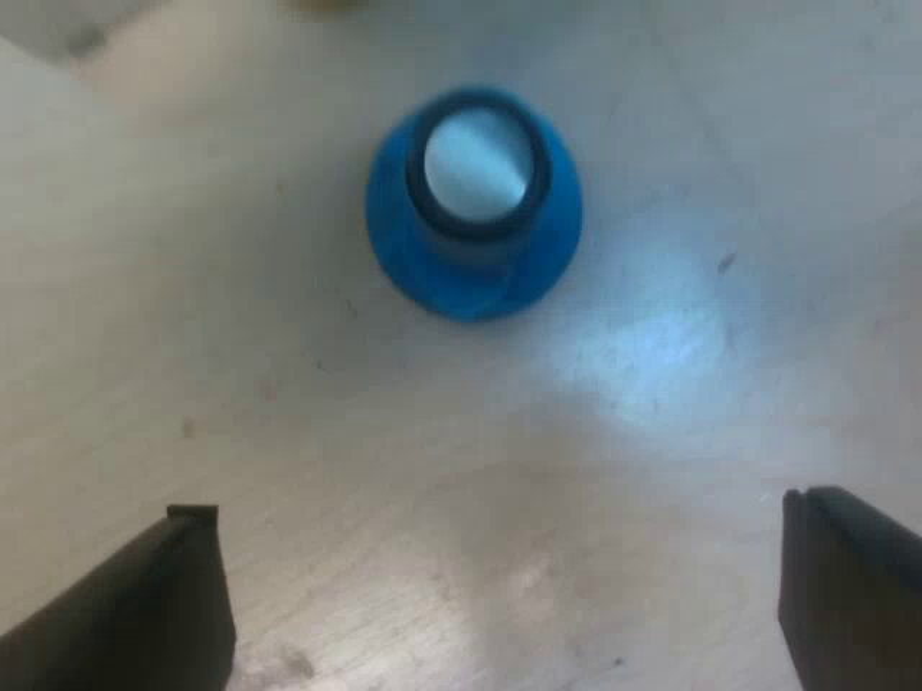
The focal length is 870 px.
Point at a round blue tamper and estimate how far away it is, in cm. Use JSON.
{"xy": [476, 197], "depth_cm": 14.4}
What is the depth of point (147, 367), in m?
0.215
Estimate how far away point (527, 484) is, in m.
0.219
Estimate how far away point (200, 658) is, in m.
0.110
